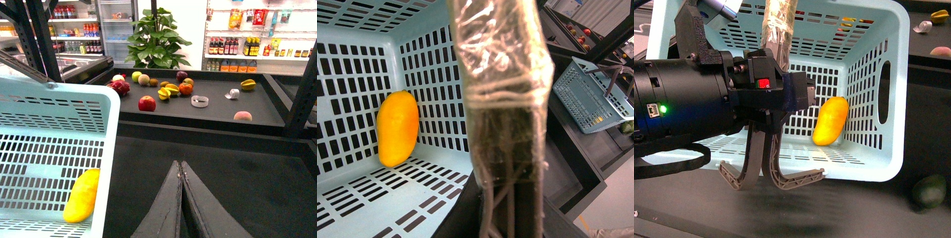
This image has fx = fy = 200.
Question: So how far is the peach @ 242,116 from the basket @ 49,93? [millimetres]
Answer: about 795 mm

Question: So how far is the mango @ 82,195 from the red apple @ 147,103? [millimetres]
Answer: about 663 mm

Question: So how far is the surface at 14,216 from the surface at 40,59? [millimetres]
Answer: about 644 mm

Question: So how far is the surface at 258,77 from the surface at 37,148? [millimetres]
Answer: about 1399 mm

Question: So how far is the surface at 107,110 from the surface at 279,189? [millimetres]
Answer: about 571 mm

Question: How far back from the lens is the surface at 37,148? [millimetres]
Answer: about 522 mm

